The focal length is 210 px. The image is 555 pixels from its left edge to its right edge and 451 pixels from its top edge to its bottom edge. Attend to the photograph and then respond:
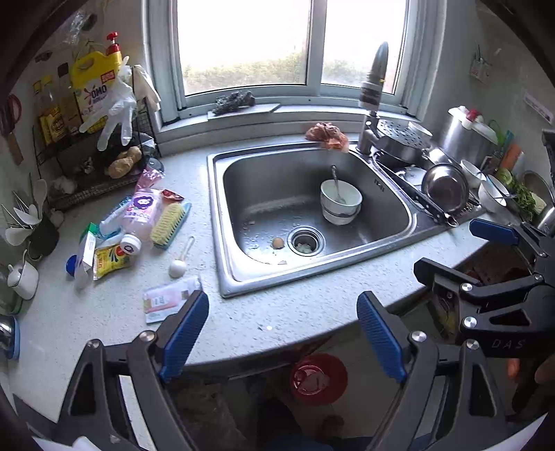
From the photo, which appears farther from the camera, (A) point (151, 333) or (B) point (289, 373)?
(B) point (289, 373)

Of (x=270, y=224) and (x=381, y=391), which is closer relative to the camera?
(x=270, y=224)

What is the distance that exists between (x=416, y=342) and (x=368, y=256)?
283 millimetres

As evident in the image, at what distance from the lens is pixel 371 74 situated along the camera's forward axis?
11.29 inches

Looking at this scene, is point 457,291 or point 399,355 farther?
point 457,291

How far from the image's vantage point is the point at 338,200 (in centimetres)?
61.5

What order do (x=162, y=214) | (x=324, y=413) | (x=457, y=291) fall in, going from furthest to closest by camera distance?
(x=324, y=413) → (x=162, y=214) → (x=457, y=291)

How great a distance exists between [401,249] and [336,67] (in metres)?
0.729

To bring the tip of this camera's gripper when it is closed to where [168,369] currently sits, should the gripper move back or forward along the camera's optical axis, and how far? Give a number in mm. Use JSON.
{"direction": "back", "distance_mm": 71}

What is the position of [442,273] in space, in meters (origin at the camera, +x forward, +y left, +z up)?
(0.102, -0.099, -0.025)

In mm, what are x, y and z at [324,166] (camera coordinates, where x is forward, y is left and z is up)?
(635, -136, 209)

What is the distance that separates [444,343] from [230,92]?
1623 mm

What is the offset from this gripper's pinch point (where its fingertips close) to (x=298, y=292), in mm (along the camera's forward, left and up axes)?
(164, -25, -50)

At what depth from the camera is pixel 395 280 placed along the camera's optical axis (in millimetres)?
306

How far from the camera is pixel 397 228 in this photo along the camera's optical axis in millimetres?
464

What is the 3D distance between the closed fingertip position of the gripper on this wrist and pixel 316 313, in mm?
170

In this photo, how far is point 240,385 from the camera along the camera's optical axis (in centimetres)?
76.1

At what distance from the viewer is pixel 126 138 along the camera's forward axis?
0.318 metres

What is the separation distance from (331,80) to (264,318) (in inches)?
33.26

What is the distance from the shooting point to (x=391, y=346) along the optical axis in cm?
6.8

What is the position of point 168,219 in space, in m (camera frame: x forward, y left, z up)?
(0.343, 0.202, 0.024)

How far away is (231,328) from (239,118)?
21.71 inches

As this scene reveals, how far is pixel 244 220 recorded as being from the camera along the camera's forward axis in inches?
25.02

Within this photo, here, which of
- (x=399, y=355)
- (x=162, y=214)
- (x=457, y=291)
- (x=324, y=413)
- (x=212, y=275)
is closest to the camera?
(x=399, y=355)

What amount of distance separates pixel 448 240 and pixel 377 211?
224 mm

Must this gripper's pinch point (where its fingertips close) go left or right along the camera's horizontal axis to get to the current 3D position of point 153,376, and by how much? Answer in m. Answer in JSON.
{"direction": "left", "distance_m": 0.042}

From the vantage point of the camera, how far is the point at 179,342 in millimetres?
73
